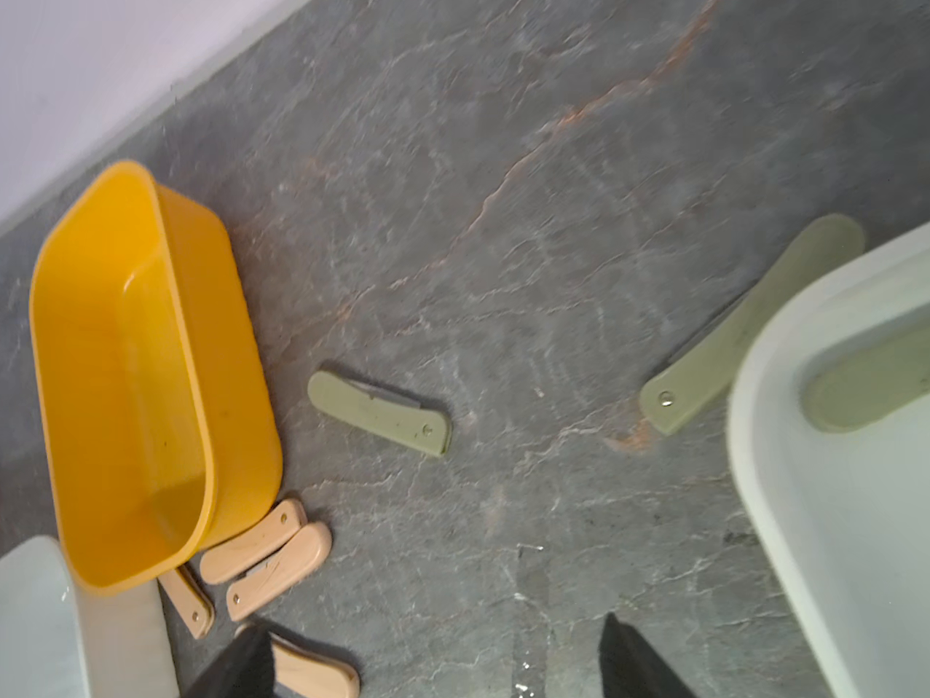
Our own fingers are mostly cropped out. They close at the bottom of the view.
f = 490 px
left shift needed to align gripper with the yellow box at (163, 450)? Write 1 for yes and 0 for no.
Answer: 1
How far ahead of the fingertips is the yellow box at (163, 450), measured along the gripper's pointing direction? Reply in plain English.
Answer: Moving straight along its axis, the tool tip reaches the level of the yellow box at (163, 450) after 0.240 m.
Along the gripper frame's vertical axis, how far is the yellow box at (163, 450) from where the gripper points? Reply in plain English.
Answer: The TCP, moving up or down in the tool frame to center on the yellow box at (163, 450), needs to go 0.120 m down.
